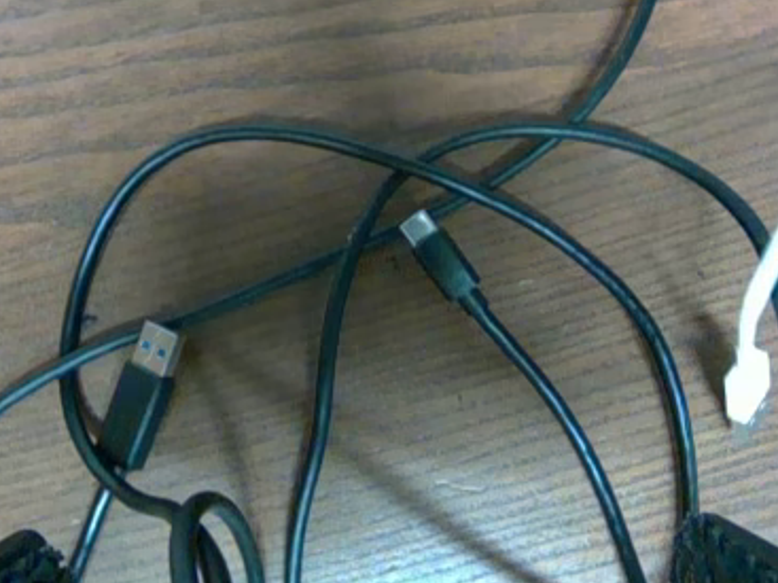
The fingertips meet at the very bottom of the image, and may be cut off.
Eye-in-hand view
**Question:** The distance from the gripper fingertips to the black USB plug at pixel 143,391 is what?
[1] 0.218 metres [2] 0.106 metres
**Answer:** 2

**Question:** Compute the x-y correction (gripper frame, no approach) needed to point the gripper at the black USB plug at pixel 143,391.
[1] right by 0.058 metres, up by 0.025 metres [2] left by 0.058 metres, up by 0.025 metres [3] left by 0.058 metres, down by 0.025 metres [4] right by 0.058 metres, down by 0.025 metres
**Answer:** 3

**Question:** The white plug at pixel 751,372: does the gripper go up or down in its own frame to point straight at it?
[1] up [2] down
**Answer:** 2

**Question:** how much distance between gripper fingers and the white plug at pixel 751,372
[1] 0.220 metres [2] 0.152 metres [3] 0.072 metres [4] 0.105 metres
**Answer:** 2

